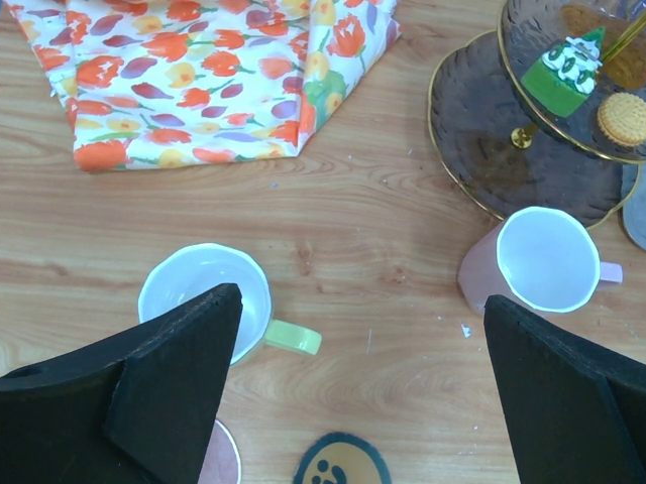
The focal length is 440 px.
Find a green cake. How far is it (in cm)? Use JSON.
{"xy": [565, 76], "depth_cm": 32.4}
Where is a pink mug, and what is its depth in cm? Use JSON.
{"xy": [539, 257], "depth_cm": 36.4}
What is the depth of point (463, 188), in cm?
40.7
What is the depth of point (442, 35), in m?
0.507
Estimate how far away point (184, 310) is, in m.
0.116
